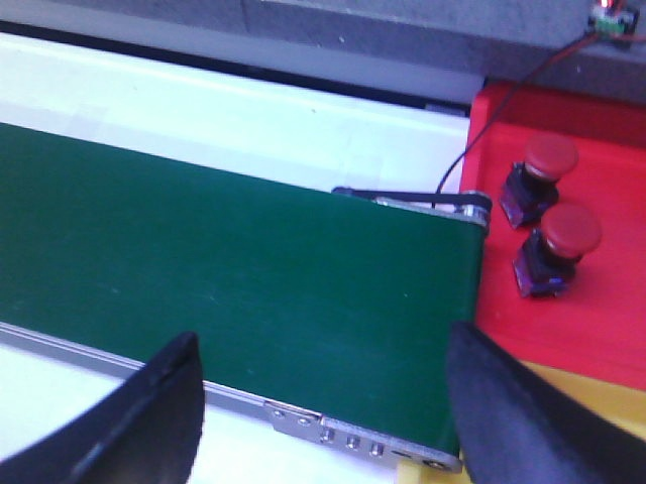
[request] Please tell me the depth of the red tray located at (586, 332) as seen from the camera. Reply in plain English.
[reply] 14.6 inches from the camera.
[request] Would lining up on the red tray mean heading right? (Y/N)
[reply] Y.
[request] Gripper needs to go left or right to reach the red button located at (570, 227)? Reply in plain English.
[reply] That's right.
[request] gripper pushed 4 inches where it points... still short of the red button located at (570, 227)? (Y/N)
[reply] Y.
